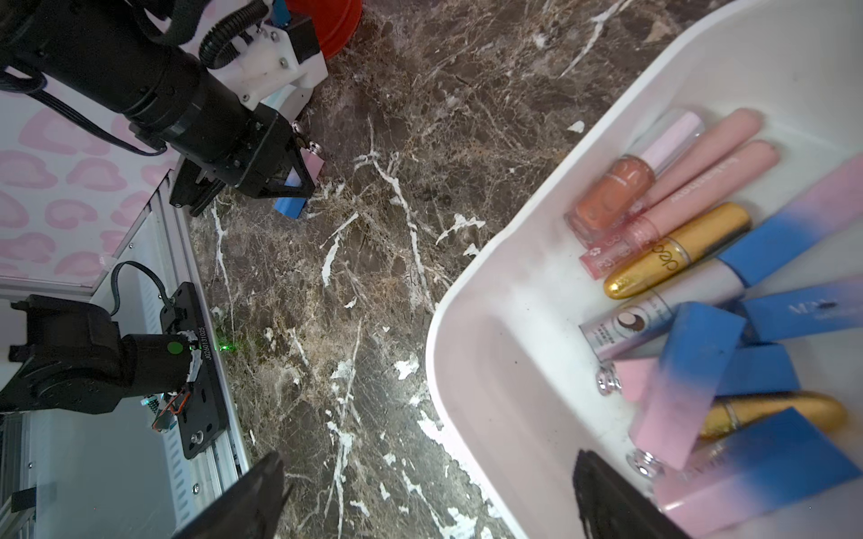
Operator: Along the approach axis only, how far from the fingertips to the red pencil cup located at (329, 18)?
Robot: Moving straight along its axis, the tool tip reaches the level of the red pencil cup located at (329, 18) after 0.349 metres.
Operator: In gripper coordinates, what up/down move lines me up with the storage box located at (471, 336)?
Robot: The up/down offset of the storage box located at (471, 336) from the tool axis, in the tool frame, is 0.035 metres down.
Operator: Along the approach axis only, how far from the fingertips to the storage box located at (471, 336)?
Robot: Moving straight along its axis, the tool tip reaches the level of the storage box located at (471, 336) after 0.095 metres.
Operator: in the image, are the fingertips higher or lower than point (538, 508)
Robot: In the image, the fingertips appear higher than point (538, 508).
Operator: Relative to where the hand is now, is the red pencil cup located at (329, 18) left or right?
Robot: Measured against the claw, the red pencil cup located at (329, 18) lies left.
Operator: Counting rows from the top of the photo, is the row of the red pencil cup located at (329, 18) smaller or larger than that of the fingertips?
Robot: The row number is smaller for the red pencil cup located at (329, 18).
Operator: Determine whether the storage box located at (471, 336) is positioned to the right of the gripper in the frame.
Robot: yes
